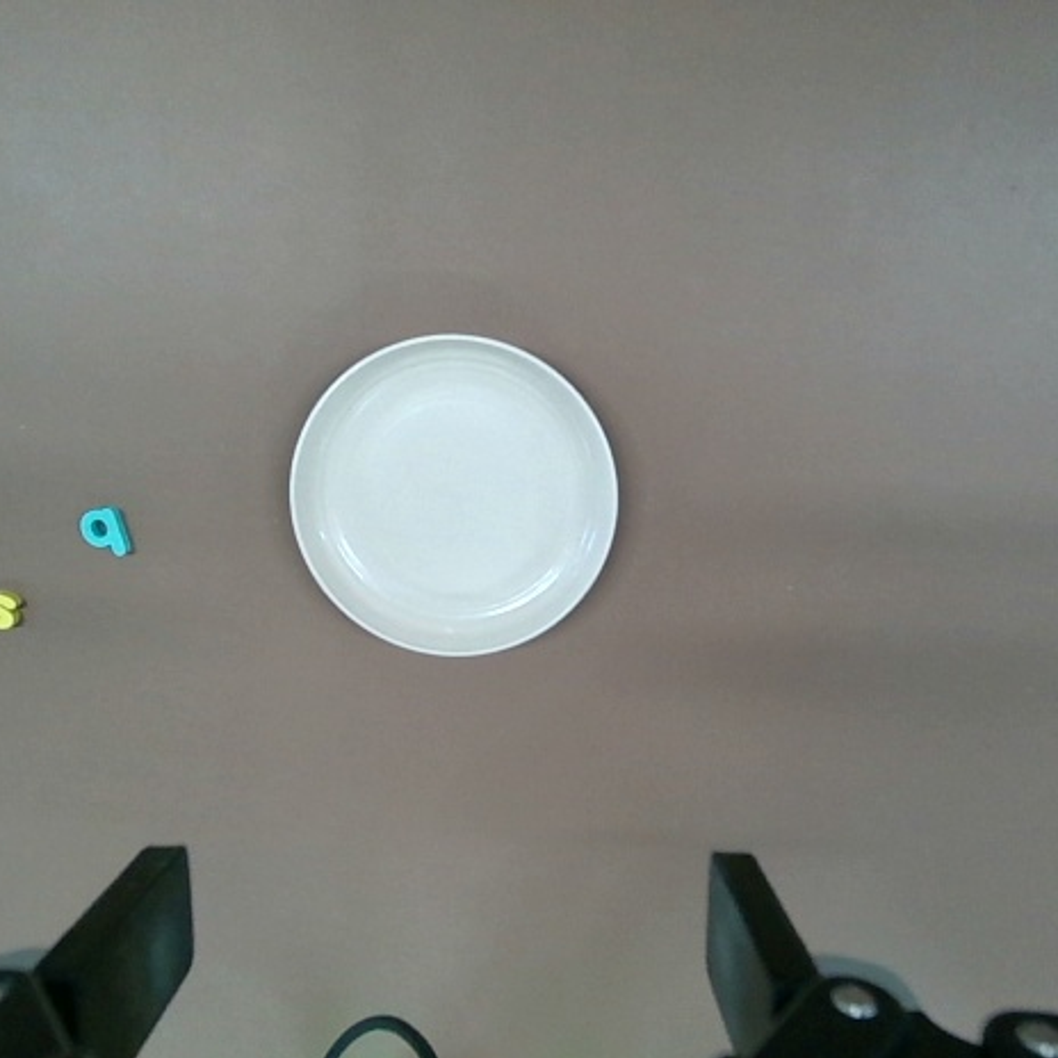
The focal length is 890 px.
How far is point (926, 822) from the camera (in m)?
0.610
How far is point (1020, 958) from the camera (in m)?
0.634
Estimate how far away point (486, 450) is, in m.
0.546
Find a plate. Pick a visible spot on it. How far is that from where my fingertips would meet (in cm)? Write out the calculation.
Where the fingertips would meet: pixel (458, 872), depth ≈ 16.4 cm
Plate: pixel (452, 495), depth ≈ 55.4 cm
Ahead = object depth - fingertip depth = 55.4 - 16.4 = 39.0 cm
Right of the fingertips ≈ -2.9 cm
Down from the fingertips ≈ -9.4 cm
Total distance = sqrt(ahead^2 + right^2 + down^2) = sqrt(39.0^2 + (-2.9)^2 + (-9.4)^2) = 40.2 cm
